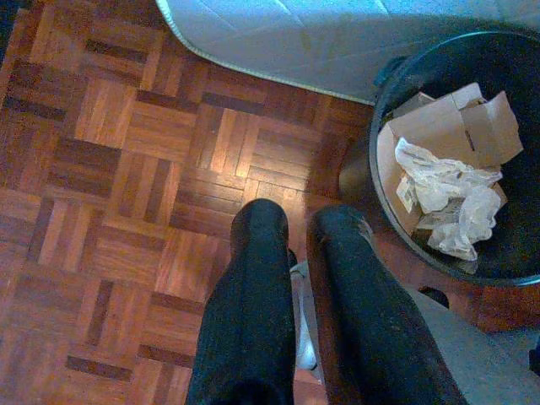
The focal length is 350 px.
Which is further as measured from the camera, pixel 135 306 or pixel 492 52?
pixel 135 306

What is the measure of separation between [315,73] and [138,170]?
1.226ft

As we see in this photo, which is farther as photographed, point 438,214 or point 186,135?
point 186,135

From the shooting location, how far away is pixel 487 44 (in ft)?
1.32

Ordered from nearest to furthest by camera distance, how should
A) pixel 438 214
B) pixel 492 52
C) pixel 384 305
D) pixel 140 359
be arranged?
pixel 384 305 → pixel 492 52 → pixel 438 214 → pixel 140 359

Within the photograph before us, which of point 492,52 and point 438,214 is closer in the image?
point 492,52

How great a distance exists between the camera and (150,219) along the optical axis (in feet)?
2.12

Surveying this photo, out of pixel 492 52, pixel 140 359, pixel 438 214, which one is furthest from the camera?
pixel 140 359

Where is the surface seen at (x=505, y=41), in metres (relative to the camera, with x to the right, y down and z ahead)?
(0.275, -0.188, 0.393)

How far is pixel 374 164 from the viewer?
14.48 inches

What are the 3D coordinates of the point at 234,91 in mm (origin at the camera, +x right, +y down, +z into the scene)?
(-70, -216, 662)

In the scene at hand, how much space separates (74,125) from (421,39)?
24.28 inches

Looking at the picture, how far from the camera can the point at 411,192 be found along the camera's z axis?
1.728ft

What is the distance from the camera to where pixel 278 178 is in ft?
2.15

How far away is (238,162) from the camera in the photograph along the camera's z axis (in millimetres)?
656

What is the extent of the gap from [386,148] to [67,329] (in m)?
0.65

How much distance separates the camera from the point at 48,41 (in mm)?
665

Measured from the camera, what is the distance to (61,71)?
66.1 centimetres

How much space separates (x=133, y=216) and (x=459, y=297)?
0.64 m

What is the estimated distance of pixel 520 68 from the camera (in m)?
0.42

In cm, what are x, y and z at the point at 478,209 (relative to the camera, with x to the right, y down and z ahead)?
(29.6, 1.0, 48.0)

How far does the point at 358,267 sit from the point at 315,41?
1.644 feet

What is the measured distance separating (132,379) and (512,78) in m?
0.77
